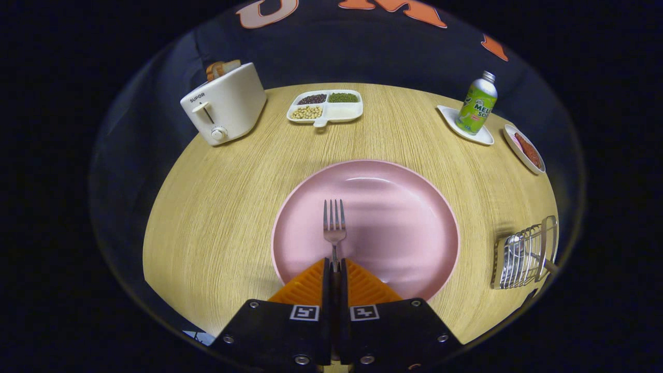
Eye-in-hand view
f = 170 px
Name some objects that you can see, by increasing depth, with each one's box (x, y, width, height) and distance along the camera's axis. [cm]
pink round plate: [271, 160, 189, 140]; 17.7 cm
white toaster: [180, 63, 86, 83]; 21.4 cm
white divided tray: [286, 89, 78, 38]; 28.8 cm

